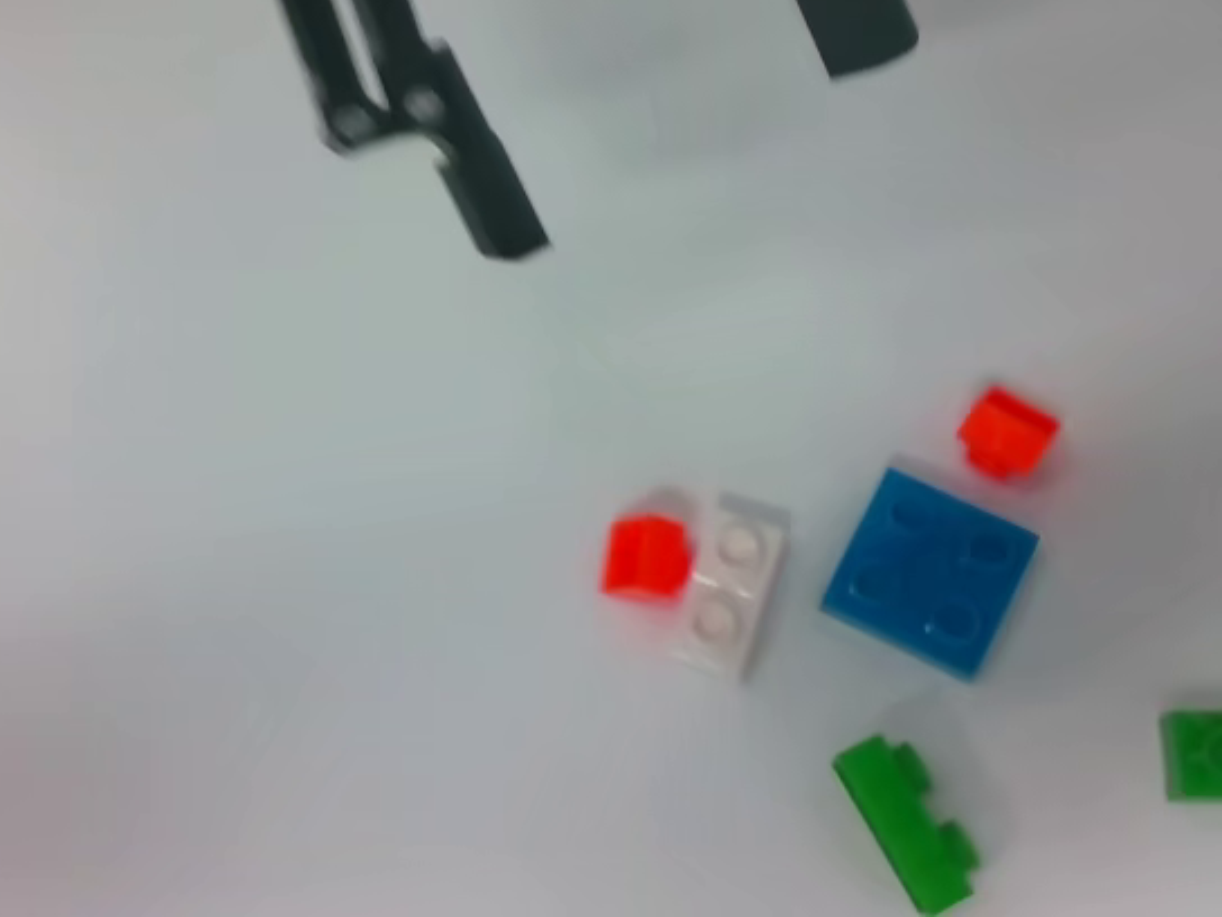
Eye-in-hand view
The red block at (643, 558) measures 18mm across.
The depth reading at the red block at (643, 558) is 277mm.
